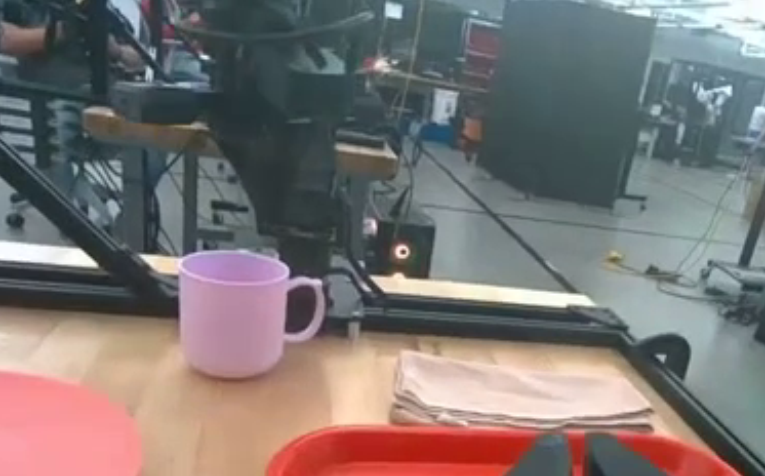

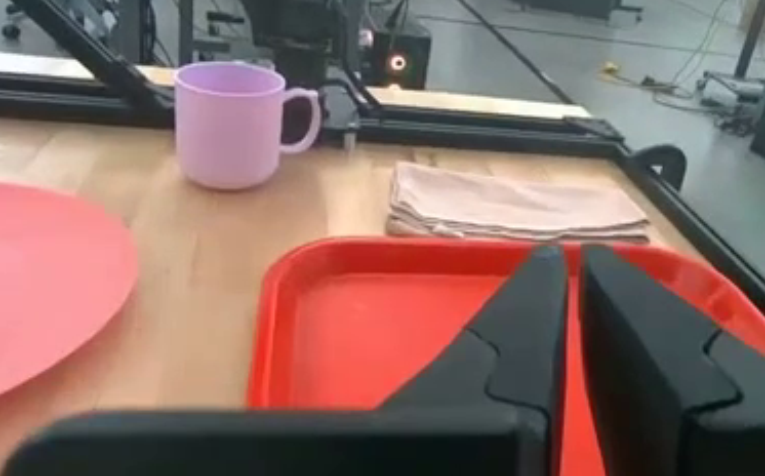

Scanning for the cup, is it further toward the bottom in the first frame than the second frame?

Yes

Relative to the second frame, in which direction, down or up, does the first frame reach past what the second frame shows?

Up

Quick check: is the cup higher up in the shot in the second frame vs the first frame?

Yes

